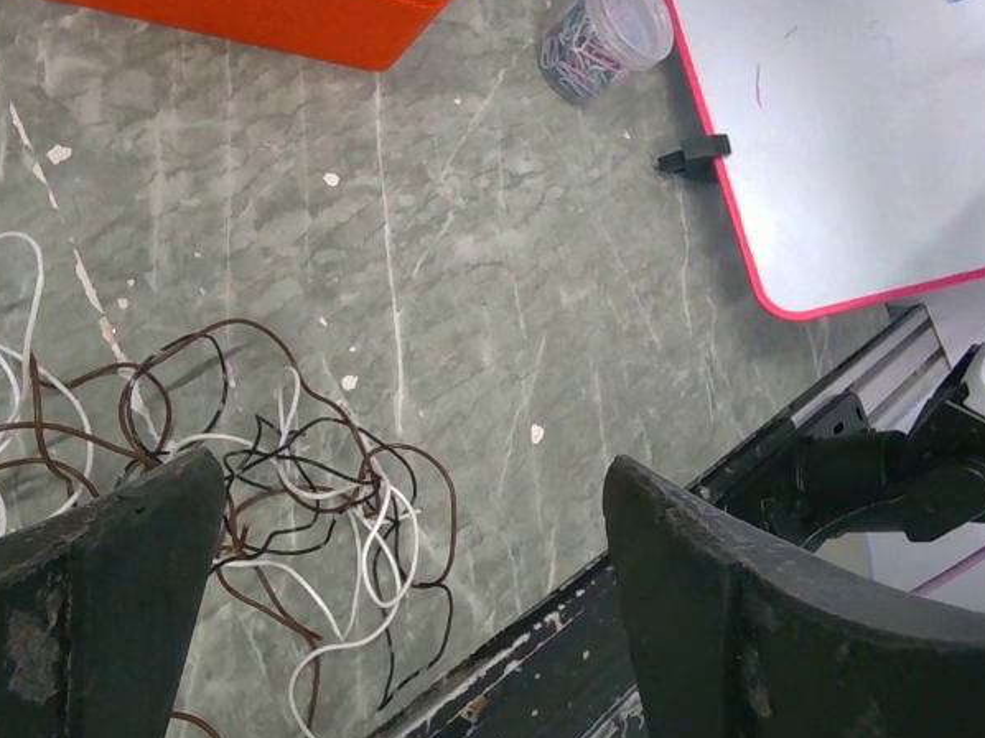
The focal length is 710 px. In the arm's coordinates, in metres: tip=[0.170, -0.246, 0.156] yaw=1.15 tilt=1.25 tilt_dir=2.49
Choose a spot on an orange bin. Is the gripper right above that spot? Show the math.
Orange bin: at (351, 22)
Spot straight below the gripper: (202, 516)
Offset right in the picture ≈ 0.031 m
Offset up in the picture ≈ 0.214 m
Picture right, in the arm's axes = (cos(yaw), sin(yaw)) = (cos(1.15), sin(1.15)) = (0.408, 0.913)
Picture up, in the arm's axes = (-sin(yaw), cos(yaw)) = (-0.913, 0.408)
Move = offset right * picture right + offset up * picture up = 0.031 * (0.408, 0.913) + 0.214 * (-0.913, 0.408) = (-0.183, 0.116) m
New position = tip + move = (0.170, -0.246) + (-0.183, 0.116) = (-0.013, -0.130) m
Distance to move = sqrt((-0.183)^2 + 0.116^2) = 0.217 m
Lined up (within 0.02 m)? 0.217 >= 0.02, so no
